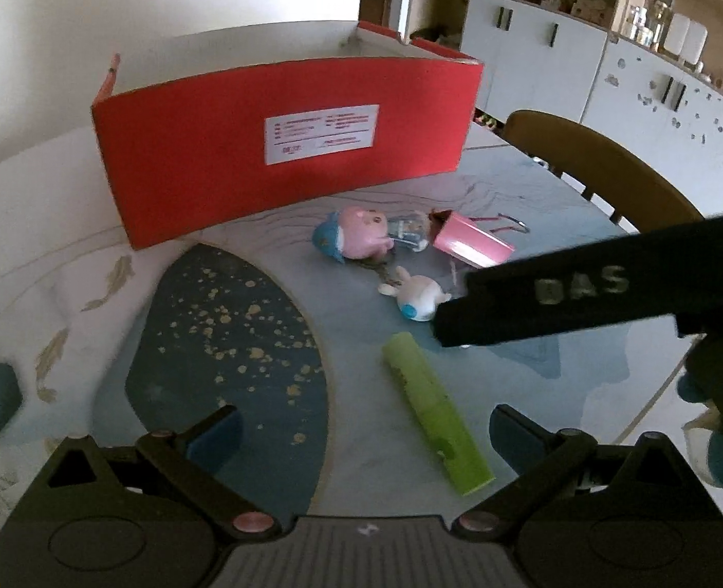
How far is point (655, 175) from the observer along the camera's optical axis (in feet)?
1.19

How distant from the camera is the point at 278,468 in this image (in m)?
0.15

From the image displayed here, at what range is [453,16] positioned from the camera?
2375 millimetres

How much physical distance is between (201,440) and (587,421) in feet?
0.61

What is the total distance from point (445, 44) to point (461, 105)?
8.753ft

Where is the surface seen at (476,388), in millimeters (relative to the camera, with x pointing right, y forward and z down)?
(58, 184, 47)

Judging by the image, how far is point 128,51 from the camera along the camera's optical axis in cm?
27.5

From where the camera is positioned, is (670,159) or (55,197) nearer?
(55,197)

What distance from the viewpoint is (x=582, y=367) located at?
0.20 m

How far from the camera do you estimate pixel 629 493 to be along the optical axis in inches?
2.16

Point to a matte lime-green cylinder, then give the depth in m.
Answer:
(436, 419), 0.159 m

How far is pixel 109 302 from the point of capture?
0.20m

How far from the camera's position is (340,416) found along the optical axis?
0.553 feet

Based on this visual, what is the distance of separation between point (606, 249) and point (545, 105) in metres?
2.21

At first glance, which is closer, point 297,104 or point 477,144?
point 297,104

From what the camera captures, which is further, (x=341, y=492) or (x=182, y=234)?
(x=182, y=234)

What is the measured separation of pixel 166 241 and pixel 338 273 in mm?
124

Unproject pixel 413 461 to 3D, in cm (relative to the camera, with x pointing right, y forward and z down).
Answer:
(2.3, 15.6, 7.3)
